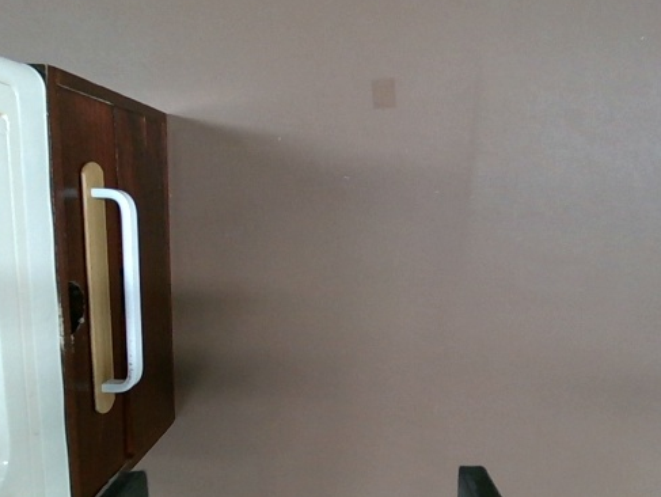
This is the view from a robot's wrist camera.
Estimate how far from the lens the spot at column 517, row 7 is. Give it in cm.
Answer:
Around 53.0 centimeters.
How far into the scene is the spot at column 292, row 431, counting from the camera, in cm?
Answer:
Around 59.7 centimeters.
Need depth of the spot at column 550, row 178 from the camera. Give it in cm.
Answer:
Around 54.4 centimeters.
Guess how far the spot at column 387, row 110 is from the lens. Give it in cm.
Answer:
Around 55.1 centimeters.
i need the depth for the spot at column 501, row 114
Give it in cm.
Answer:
Around 54.1 centimeters.
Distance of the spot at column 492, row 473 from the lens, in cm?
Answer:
Around 58.2 centimeters.
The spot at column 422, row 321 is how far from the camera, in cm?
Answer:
Around 57.0 centimeters.
